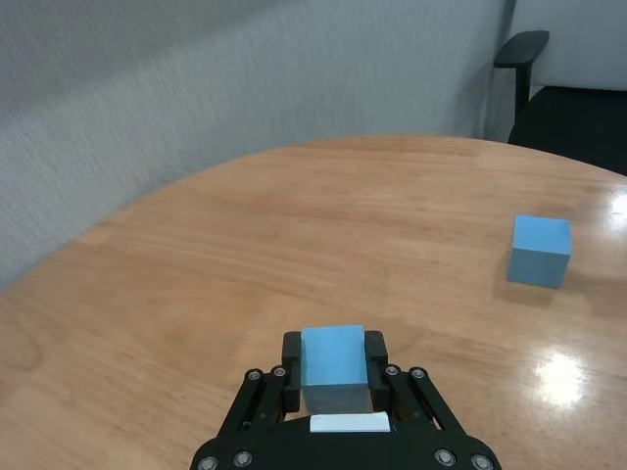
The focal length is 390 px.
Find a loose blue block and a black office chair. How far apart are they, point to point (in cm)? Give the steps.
Loose blue block: pixel (540, 250), depth ≈ 21.8 cm
Black office chair: pixel (548, 89), depth ≈ 107.9 cm
Gap across the image ≈ 69.5 cm
Depth gap = 107.9 - 21.8 = 86.1 cm
Distance = √(gap across the image² + depth gap²) = √(69.5² + 86.1²) = 110.7 cm
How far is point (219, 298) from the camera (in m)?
0.28
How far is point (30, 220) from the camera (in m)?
0.35
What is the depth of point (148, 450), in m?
0.21
